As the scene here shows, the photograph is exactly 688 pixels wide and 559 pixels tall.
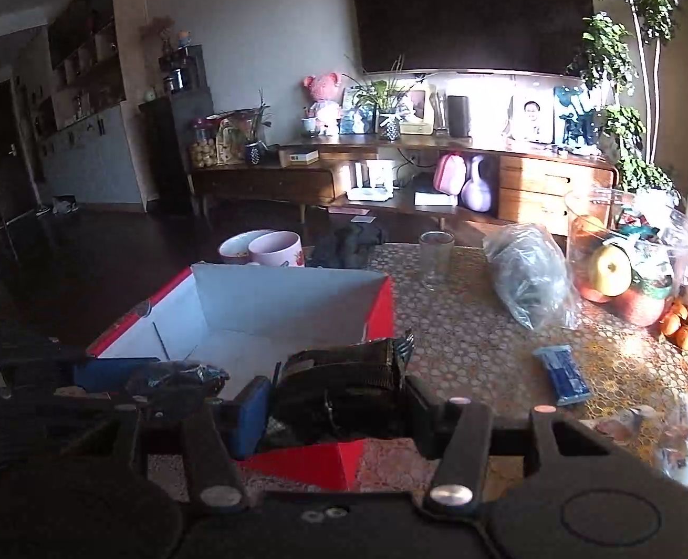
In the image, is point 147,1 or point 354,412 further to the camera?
point 147,1

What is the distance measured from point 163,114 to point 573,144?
2520mm

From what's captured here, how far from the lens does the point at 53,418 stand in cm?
10.2

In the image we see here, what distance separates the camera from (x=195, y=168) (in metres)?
2.470

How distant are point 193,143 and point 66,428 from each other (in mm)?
2688

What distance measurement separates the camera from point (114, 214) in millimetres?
3171

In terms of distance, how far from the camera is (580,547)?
0.038 m

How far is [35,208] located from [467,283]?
5425 millimetres

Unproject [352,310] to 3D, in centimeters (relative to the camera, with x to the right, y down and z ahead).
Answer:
(1.0, 3.6, 46.5)

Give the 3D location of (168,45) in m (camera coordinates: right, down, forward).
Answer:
(-1.286, -1.741, 2.314)

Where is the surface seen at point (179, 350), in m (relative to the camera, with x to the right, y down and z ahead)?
(-0.222, 0.095, 0.491)

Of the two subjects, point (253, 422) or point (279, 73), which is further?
point (279, 73)

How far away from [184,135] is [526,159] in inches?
83.86

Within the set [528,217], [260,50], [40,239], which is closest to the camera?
[528,217]

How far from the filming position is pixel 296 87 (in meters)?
2.161

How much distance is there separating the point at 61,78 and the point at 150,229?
2.467 meters

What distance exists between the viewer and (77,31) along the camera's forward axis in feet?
8.326

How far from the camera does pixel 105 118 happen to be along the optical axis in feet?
8.839

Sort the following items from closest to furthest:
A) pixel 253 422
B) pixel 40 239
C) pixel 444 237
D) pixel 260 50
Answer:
pixel 253 422
pixel 444 237
pixel 260 50
pixel 40 239

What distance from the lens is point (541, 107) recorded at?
1.594m

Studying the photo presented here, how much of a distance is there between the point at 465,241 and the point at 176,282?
1.587 metres

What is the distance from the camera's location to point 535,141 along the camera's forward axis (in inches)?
65.10

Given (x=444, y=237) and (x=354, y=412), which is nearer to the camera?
(x=354, y=412)
